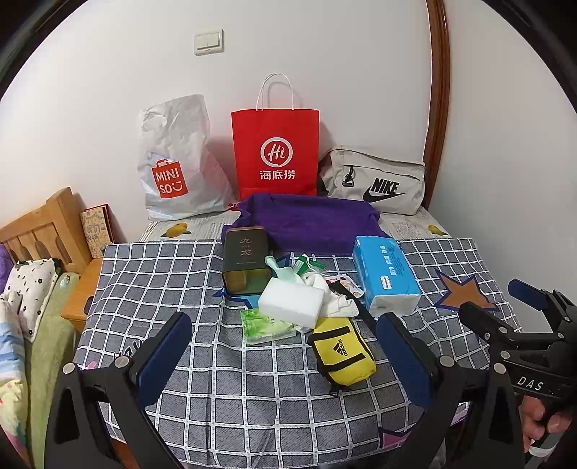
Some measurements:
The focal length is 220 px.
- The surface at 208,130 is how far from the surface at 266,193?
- The distance from the surface at 266,193 to the surface at 208,130 is 239 mm.
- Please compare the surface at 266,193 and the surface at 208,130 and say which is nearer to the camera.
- Of the two, the surface at 266,193 and the surface at 208,130, the one nearest the camera is the surface at 208,130.
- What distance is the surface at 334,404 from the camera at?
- The surface at 334,404 appears at a camera distance of 227 mm.
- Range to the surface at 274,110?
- The camera sees the surface at 274,110 at a depth of 478 mm.
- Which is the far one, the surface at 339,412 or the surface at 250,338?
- Seen from the camera, of the surface at 339,412 and the surface at 250,338 the further one is the surface at 250,338.
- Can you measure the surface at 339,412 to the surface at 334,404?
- In the real scene, the surface at 339,412 and the surface at 334,404 are separated by 14 mm, point to point.
